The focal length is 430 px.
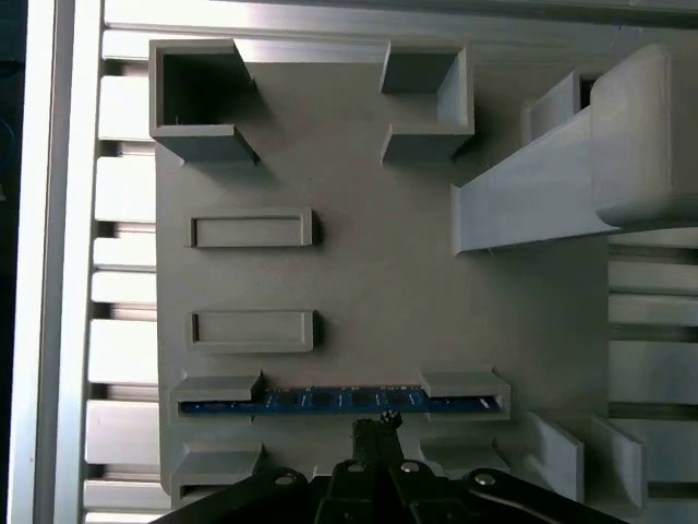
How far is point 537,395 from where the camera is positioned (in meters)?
0.21

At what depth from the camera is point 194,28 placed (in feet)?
0.69

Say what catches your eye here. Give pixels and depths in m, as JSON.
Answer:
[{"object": "grey fixture", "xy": [360, 274], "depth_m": 0.205}]

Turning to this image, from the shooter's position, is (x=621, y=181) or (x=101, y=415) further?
(x=101, y=415)

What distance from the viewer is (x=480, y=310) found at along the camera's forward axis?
207mm

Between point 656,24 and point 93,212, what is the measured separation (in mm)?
296

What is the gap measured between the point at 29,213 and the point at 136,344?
0.08m

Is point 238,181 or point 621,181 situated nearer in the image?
point 621,181

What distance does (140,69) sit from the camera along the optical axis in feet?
0.70

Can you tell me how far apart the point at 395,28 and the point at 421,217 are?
0.311 feet

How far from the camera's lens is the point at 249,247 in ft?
0.65

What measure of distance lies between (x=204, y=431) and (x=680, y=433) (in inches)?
9.29

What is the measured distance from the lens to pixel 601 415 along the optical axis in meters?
0.21

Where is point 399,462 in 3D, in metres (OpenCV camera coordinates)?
(0.015, 0.054, 0.120)

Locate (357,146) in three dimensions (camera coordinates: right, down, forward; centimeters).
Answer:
(0.5, -5.7, 20.5)

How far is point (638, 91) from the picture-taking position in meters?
0.07

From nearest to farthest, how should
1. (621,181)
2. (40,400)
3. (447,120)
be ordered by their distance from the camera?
(621,181), (447,120), (40,400)

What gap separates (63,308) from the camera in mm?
210
